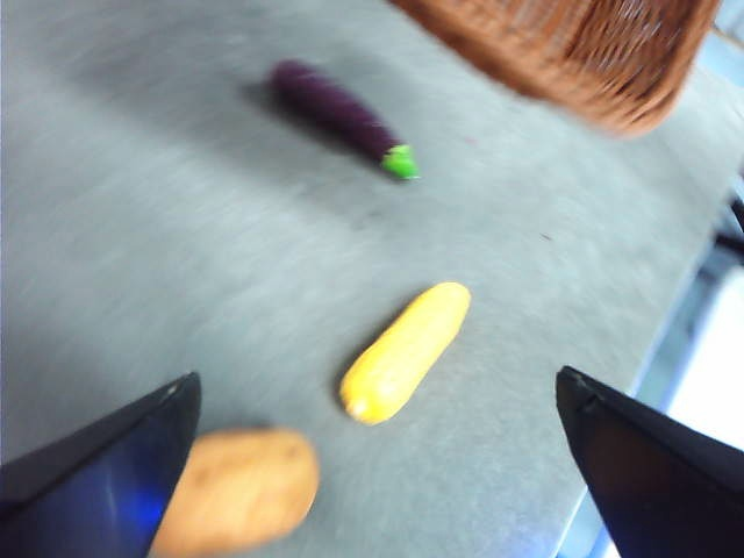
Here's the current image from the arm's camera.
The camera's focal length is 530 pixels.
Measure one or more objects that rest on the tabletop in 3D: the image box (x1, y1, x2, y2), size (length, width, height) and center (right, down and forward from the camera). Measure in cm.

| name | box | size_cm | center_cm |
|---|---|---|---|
| yellow squash | [339, 282, 471, 424] | [13.1, 4.0, 3.9] | [2.7, 5.0, 37.2] |

